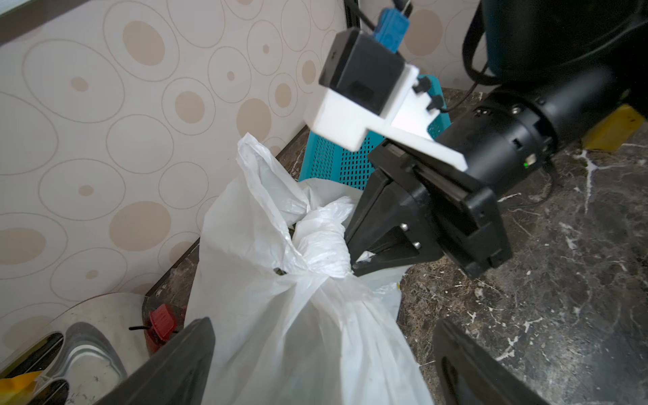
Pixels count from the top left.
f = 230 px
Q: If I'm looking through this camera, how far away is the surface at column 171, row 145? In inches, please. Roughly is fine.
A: It's 18 in away.
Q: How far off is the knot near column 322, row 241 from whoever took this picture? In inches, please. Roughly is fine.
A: 5 in from the camera.
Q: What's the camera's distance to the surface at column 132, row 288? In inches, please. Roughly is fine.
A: 19 in from the camera.
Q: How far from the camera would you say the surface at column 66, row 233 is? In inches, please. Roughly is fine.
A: That's 15 in.
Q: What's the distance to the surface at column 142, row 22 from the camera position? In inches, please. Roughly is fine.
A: Around 14 in.
